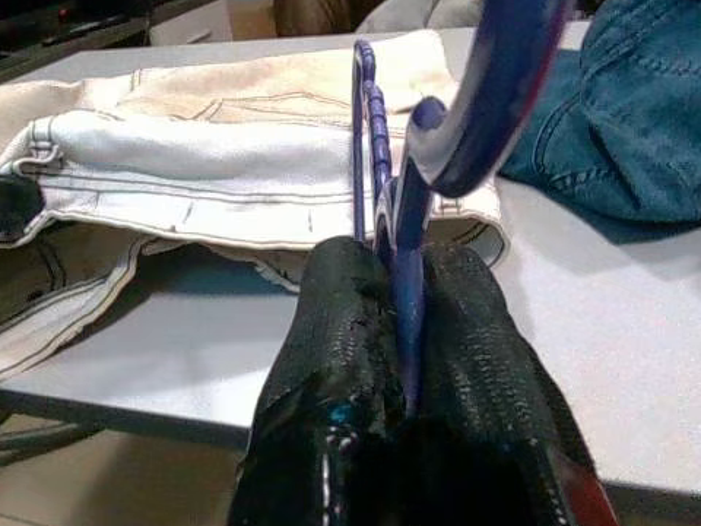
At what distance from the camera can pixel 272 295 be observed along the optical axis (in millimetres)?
299

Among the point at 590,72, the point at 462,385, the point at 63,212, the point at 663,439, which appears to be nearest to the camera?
the point at 462,385

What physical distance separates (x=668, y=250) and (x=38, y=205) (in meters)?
0.307

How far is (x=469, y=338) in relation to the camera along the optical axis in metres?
0.066

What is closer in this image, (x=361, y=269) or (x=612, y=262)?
(x=361, y=269)

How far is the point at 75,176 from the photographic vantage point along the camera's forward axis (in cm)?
27.7

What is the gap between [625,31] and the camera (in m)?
0.350

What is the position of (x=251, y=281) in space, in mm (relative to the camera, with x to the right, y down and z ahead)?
(-51, 9, 310)

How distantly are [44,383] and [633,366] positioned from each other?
249 millimetres

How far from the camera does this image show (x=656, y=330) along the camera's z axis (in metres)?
0.250

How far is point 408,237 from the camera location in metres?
0.074

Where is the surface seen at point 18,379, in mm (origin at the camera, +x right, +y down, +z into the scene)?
(-148, 52, 266)

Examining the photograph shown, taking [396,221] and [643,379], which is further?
[643,379]

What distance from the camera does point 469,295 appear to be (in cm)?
7.2

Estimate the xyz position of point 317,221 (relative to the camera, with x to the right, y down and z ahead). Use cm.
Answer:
(-1.5, -2.0, 27.8)

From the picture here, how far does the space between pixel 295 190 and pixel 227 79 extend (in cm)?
25.1

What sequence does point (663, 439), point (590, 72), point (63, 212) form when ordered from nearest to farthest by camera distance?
point (663, 439)
point (63, 212)
point (590, 72)

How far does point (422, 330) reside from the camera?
0.239 ft

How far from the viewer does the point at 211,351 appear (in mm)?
271

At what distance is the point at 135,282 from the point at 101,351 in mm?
52

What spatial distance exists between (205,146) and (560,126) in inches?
8.84

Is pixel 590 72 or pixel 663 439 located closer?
pixel 663 439

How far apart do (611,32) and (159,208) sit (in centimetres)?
28.7
